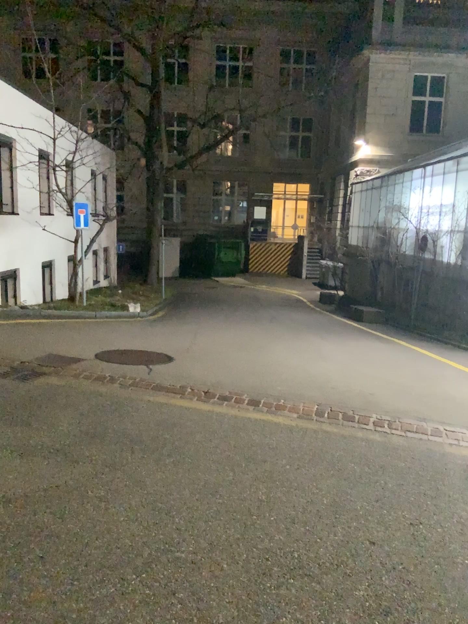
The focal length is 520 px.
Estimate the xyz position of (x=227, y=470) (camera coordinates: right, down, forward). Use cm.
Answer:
(-4, 115, 361)

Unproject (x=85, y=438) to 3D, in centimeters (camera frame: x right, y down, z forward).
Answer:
(-111, 101, 392)

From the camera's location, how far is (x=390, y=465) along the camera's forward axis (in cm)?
384

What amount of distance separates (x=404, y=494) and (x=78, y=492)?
2.09 meters

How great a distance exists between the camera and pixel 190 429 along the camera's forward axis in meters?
4.31

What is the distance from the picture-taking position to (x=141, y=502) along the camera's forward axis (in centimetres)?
310

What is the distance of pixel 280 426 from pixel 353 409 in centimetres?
83

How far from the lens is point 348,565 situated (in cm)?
265

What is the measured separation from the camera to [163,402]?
4.87 m

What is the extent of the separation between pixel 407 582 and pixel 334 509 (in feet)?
2.19

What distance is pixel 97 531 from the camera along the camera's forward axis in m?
2.78

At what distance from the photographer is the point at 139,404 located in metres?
4.75

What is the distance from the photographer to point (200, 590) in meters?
2.40

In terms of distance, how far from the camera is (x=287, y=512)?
311cm

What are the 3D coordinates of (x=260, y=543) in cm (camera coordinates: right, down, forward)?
(15, 128, 278)

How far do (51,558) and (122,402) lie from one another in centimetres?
227
